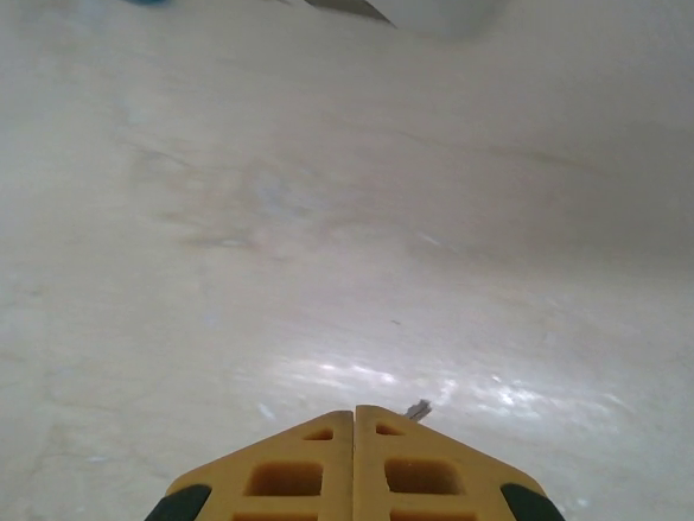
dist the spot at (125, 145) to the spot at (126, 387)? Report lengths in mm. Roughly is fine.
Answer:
109
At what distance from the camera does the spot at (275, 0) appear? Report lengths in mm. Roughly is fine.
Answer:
155
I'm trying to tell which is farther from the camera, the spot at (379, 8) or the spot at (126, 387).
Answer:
spot at (126, 387)
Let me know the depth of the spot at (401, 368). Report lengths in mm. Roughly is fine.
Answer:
163
